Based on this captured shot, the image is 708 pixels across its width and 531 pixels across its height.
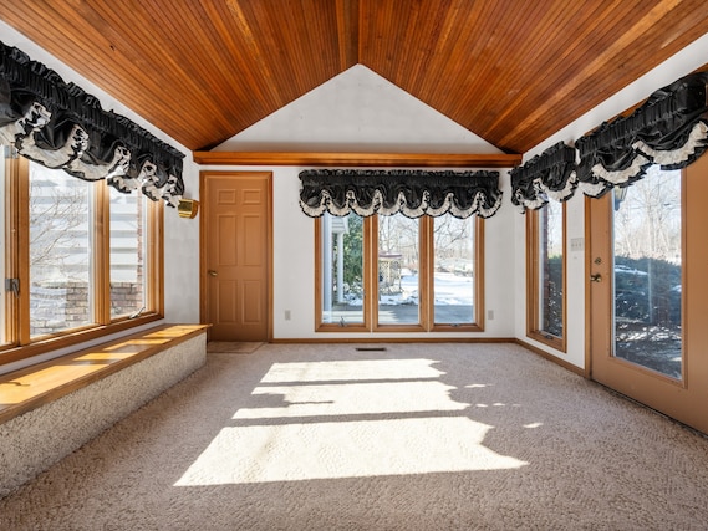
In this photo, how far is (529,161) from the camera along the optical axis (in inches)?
162

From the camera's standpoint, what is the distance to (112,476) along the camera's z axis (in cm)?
190

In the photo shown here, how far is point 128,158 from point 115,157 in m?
0.16

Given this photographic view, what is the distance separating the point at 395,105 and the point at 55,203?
3811 mm

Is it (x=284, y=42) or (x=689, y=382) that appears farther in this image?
(x=284, y=42)

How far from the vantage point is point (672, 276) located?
2.53m

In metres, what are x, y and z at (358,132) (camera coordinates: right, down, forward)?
(0.07, -1.73, 4.85)

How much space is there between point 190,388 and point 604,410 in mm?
3236

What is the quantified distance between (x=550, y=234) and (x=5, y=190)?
15.5 ft

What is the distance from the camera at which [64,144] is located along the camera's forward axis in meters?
2.39

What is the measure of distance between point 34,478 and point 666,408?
3789mm

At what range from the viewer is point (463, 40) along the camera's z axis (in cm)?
328

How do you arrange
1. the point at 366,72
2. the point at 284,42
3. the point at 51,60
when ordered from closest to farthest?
the point at 51,60 → the point at 284,42 → the point at 366,72

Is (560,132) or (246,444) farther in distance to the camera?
(560,132)

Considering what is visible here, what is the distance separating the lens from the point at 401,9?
3300 millimetres

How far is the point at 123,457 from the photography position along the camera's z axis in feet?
6.83

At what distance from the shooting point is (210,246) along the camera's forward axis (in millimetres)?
4914

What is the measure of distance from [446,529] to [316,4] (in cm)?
381

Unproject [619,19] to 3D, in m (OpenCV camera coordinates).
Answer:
(1.68, -1.56, 2.34)

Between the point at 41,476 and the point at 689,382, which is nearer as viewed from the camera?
the point at 41,476

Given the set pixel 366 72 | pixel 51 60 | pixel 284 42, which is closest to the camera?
pixel 51 60

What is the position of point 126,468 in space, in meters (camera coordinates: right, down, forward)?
(-1.19, 1.06, 1.97)

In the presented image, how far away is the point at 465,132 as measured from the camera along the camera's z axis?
489cm
